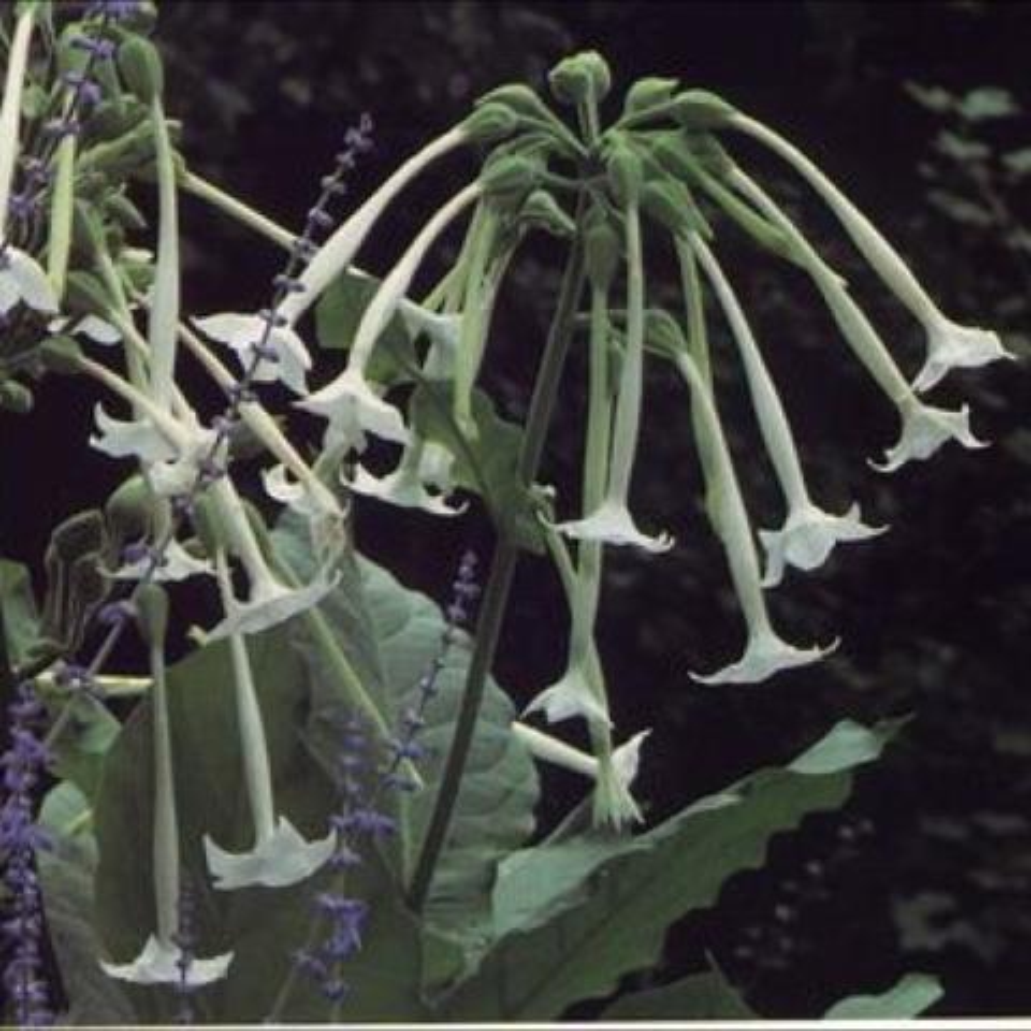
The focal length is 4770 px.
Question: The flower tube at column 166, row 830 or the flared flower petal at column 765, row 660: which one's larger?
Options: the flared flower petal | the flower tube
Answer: the flower tube

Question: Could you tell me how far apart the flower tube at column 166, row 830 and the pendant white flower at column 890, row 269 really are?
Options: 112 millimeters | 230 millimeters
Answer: 230 millimeters

